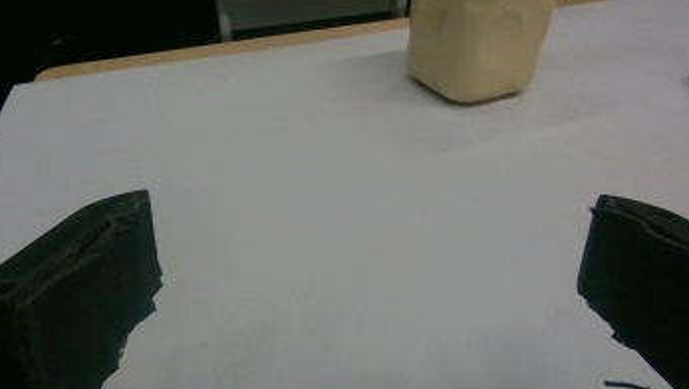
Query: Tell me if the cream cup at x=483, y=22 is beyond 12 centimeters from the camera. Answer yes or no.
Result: Yes.
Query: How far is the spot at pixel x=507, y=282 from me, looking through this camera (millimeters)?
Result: The spot at pixel x=507, y=282 sits about 198 millimeters away.
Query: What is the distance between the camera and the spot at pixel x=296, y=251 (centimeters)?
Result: 21.2 centimeters or so.
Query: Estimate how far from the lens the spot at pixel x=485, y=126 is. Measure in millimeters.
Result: It's roughly 311 millimeters from the lens.
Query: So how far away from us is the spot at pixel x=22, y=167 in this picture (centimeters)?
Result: Roughly 26.7 centimeters.
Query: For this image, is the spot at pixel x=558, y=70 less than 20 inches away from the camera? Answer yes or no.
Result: Yes.
